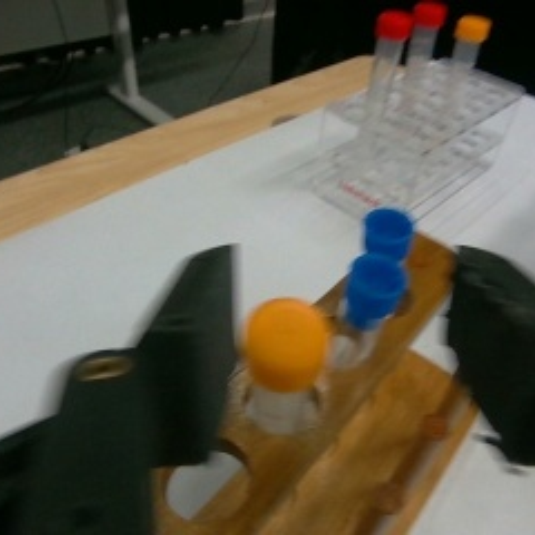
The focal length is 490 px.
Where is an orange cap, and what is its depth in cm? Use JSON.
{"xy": [286, 326], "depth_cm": 11.2}
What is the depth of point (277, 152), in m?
0.420
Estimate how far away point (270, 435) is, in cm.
13.5
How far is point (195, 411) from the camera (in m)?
0.079
